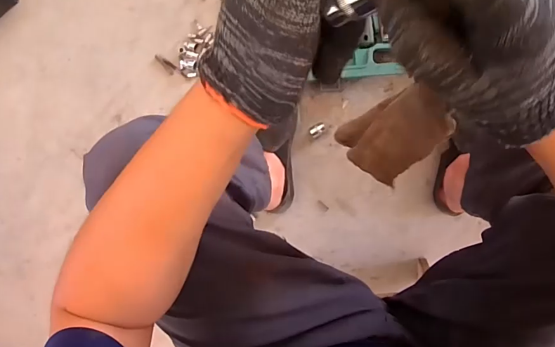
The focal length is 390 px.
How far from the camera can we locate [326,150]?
0.783 m

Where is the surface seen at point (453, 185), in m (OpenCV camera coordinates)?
(0.314, 0.029, 0.651)

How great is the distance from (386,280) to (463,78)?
67.7cm

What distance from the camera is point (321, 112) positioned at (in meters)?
0.768

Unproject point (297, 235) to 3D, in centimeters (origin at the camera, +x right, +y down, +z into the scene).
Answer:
(4.2, 13.0, 81.1)

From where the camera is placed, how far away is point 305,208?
0.802 metres

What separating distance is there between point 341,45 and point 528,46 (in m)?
0.112

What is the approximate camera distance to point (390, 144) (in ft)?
1.315

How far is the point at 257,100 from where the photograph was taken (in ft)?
0.662

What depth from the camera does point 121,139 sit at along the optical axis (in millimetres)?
351

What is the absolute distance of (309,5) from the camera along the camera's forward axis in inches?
6.89

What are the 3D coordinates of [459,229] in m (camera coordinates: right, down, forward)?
(0.377, 0.126, 0.748)

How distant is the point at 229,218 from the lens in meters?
0.400

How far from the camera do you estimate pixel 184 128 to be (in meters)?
0.229
